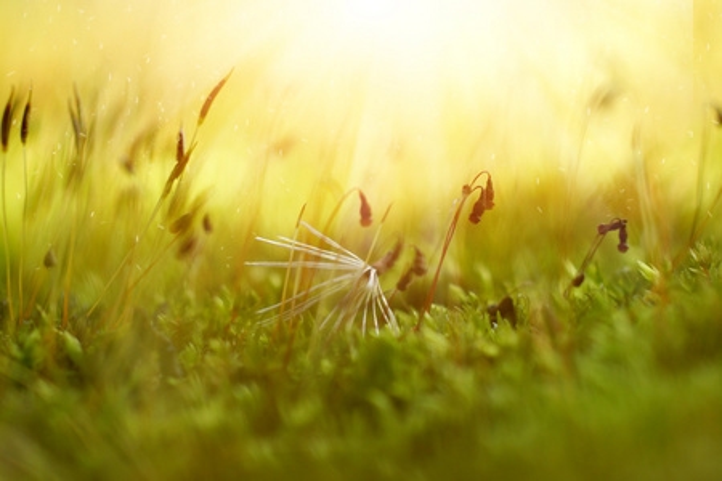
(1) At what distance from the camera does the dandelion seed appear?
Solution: 7.3 centimetres
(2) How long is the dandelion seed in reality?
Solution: 1.2 centimetres
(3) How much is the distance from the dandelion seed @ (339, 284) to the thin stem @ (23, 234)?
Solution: 2.2 centimetres
